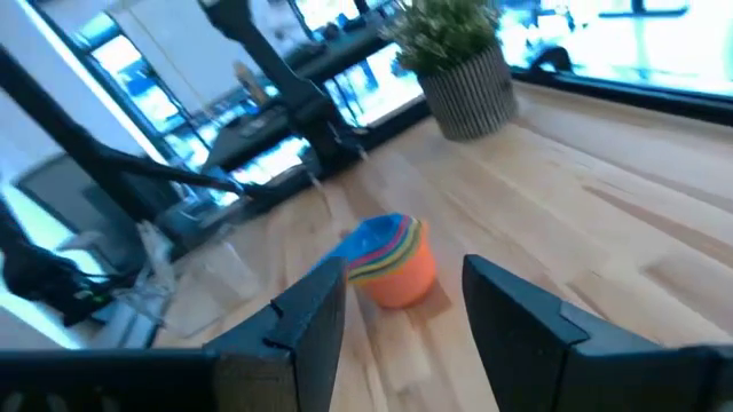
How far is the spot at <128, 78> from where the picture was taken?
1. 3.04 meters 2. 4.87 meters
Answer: 1.
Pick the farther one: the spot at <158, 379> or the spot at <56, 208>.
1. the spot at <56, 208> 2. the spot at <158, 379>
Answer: 1.
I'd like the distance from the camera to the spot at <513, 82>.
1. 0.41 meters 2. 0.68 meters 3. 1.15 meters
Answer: 2.
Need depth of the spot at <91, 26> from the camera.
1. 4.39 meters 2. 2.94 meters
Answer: 2.
